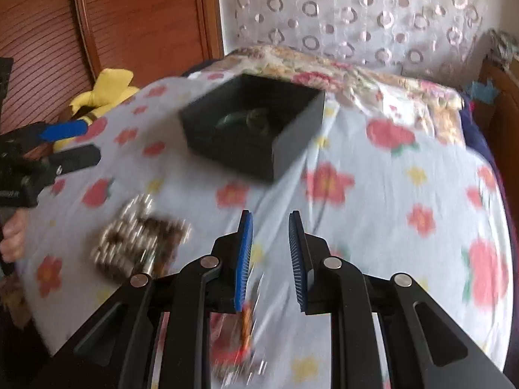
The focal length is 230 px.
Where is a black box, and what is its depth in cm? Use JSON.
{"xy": [254, 124], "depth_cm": 28.2}
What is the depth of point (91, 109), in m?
0.574
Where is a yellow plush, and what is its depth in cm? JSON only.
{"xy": [112, 88], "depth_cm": 56.7}
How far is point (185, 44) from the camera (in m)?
1.069
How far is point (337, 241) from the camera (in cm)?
18.3
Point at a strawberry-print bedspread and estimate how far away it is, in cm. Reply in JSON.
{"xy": [395, 198], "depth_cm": 21.1}
